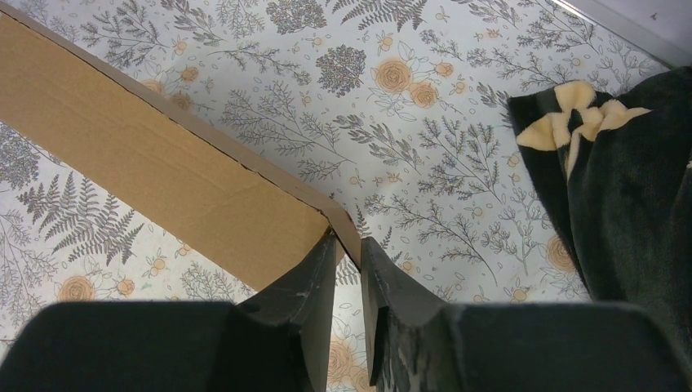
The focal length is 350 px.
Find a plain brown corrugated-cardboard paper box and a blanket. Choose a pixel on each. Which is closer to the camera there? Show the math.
Plain brown corrugated-cardboard paper box: at (232, 204), depth ≈ 19.9 cm
Blanket: at (604, 143), depth ≈ 32.0 cm
Depths: 19.9 < 32.0
Closer to the camera: plain brown corrugated-cardboard paper box
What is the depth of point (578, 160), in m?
0.34
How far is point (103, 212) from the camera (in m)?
0.40
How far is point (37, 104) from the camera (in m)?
0.22
